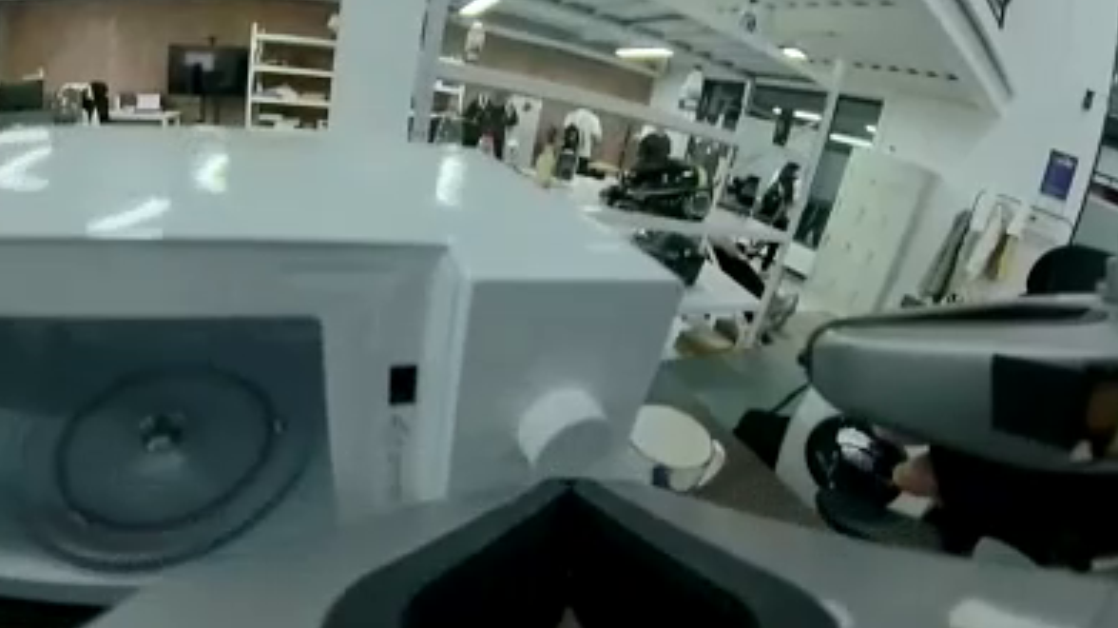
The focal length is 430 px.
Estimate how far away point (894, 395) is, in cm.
8.8
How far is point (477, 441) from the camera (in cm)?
15.8
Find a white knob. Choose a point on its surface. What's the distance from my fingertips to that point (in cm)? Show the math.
Where the fingertips would meet: at (592, 475), depth ~ 11.0 cm
White knob: at (563, 435), depth ~ 15.6 cm
Forward = object depth - fingertip depth = 15.6 - 11.0 = 4.6 cm
Right of the fingertips ~ -0.8 cm
Down from the fingertips ~ 0.6 cm
Distance = sqrt(forward**2 + right**2 + down**2) = sqrt(4.6**2 + (-0.8)**2 + 0.6**2) = 4.7 cm
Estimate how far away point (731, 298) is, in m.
2.095
